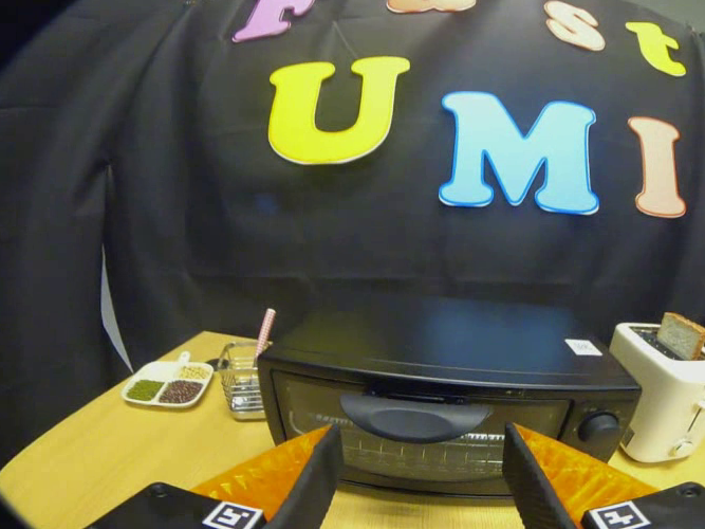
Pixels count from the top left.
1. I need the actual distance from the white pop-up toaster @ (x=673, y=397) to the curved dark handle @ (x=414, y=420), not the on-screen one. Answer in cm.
31.3 centimetres
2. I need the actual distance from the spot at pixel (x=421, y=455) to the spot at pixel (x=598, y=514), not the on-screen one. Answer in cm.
22.7 centimetres
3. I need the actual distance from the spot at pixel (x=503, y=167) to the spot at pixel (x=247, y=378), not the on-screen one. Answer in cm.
68.4 centimetres
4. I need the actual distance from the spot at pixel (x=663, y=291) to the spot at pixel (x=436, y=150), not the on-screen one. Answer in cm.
70.6 centimetres
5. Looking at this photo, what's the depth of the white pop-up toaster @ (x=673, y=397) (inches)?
9.1 inches
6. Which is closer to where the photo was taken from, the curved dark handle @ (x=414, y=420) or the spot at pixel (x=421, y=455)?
the curved dark handle @ (x=414, y=420)
